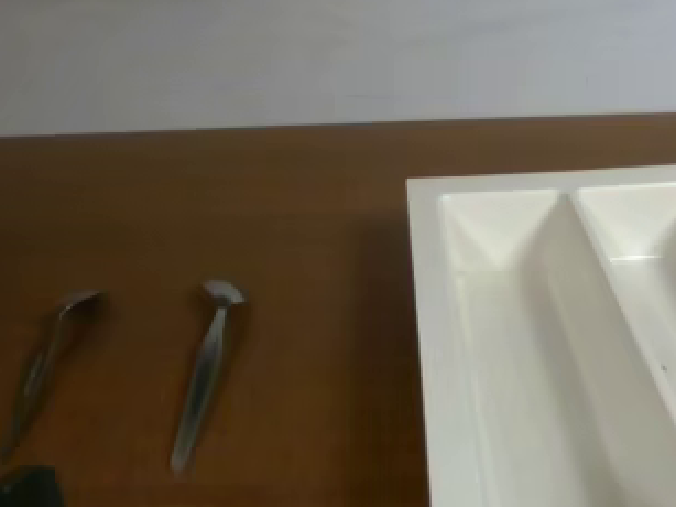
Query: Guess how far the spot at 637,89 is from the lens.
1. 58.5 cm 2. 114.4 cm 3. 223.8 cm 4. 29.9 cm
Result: 1. 58.5 cm
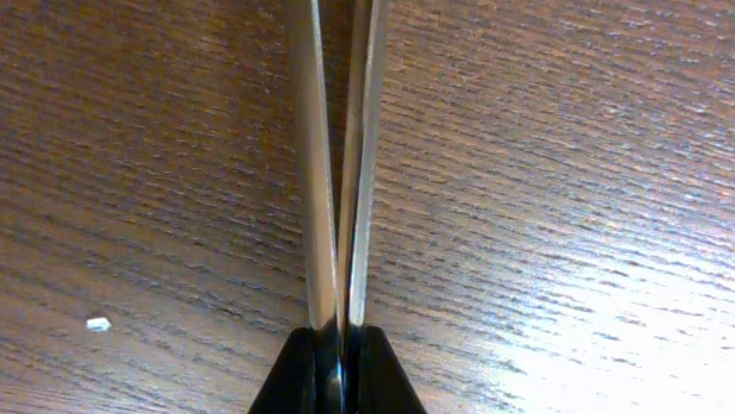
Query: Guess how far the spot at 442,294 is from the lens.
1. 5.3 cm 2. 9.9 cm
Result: 2. 9.9 cm
